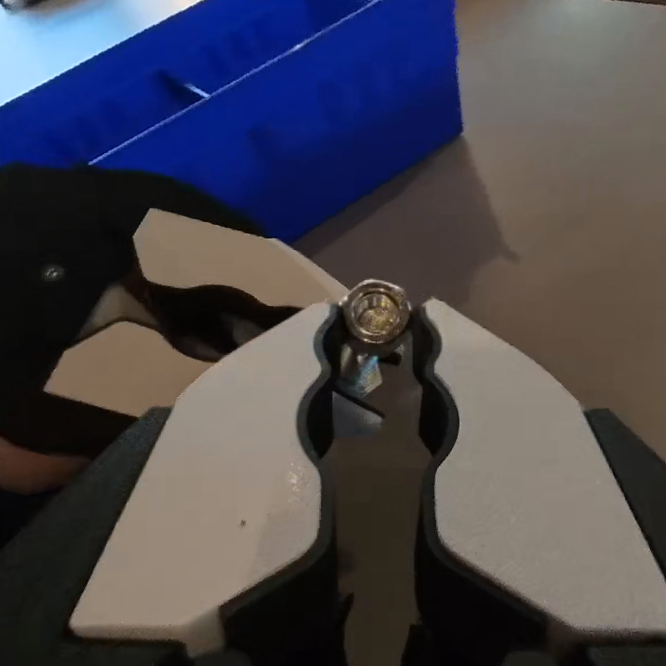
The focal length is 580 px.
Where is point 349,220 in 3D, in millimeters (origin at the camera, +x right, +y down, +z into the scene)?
(14, -68, 368)

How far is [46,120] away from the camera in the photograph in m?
0.448

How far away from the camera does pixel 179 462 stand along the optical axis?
8.4cm

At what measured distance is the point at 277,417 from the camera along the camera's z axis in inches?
3.59

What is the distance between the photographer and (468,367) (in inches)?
3.95

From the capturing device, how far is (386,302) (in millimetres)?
141

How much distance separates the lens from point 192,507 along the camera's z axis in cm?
7.6

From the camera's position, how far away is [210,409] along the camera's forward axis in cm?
9.4

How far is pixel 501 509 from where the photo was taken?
0.238 ft

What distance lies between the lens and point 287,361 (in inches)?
4.12
